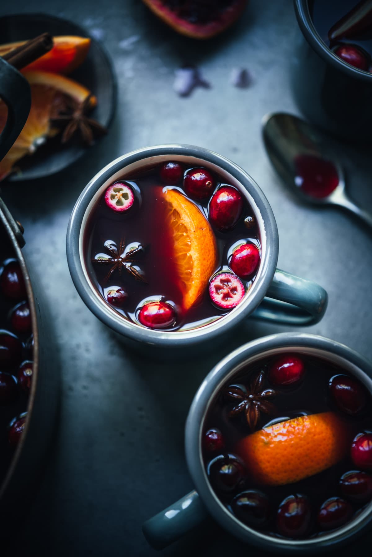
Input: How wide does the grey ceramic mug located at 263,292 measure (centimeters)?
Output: roughly 8.5 cm
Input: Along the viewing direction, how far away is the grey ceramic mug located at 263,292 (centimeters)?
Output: roughly 27.8 cm
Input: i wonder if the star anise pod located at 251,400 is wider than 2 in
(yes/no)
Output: no
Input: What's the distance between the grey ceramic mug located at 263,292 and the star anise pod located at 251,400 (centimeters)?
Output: roughly 5.4 cm
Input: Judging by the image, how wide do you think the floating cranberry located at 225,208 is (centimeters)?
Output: roughly 1.5 cm
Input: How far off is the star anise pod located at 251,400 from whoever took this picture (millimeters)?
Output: roughly 303 mm
